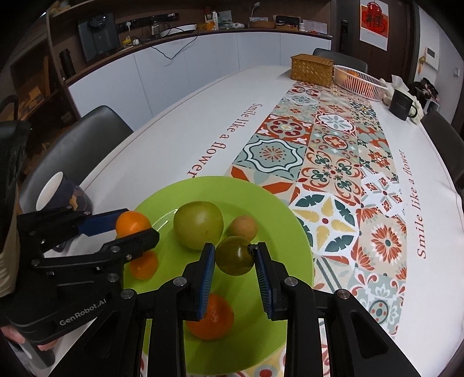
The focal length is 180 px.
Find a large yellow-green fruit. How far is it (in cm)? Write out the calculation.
Location: (199, 221)
Edges: (173, 225), (223, 225)
Apparent size = 223 - 173 = 50 px
Actual size ~ 4.8 cm
Depth = focal length * actual size / apparent size = 180 * 4.8 / 50 = 17.3 cm
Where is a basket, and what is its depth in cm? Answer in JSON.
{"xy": [308, 68], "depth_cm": 47.8}
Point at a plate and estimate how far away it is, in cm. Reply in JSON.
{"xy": [253, 338], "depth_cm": 11.8}
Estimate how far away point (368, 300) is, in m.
0.130
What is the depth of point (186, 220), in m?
0.158
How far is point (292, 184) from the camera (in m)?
0.234
